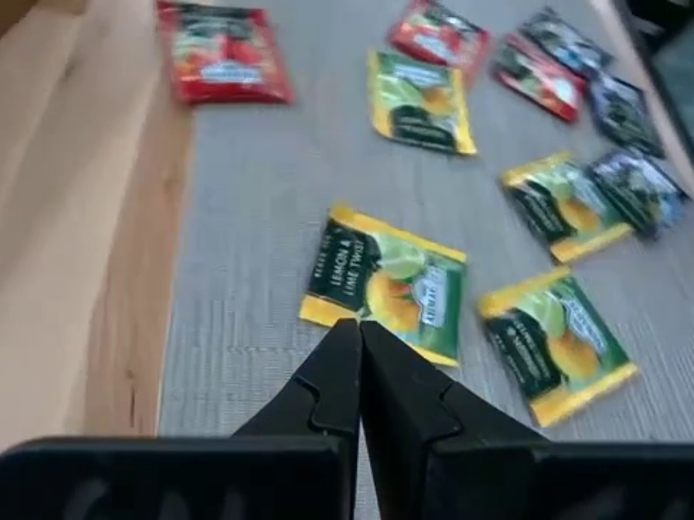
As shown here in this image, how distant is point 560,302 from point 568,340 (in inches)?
0.85

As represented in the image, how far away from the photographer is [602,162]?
1.103 ft

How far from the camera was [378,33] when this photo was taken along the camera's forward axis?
0.326 m

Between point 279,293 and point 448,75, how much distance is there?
20.8cm

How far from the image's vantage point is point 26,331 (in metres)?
0.161

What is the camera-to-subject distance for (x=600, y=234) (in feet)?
0.969

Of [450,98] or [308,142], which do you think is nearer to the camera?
[308,142]

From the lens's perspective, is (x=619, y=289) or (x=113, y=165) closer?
(x=113, y=165)

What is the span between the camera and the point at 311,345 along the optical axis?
0.196 m

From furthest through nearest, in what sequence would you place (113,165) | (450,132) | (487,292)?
(450,132), (487,292), (113,165)

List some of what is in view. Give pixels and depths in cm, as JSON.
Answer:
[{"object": "yellow-green sachet", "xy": [385, 282], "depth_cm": 22.3}]

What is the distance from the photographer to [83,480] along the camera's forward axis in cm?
3.3

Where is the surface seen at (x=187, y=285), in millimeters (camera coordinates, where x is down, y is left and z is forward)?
(10, 66, 190)

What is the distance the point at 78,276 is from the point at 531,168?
0.263 m

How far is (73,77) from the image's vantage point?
221mm

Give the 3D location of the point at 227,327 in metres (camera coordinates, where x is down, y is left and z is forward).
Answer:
(0.027, 0.049, 0.187)

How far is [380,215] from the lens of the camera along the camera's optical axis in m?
0.245

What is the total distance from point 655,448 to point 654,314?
0.289 meters
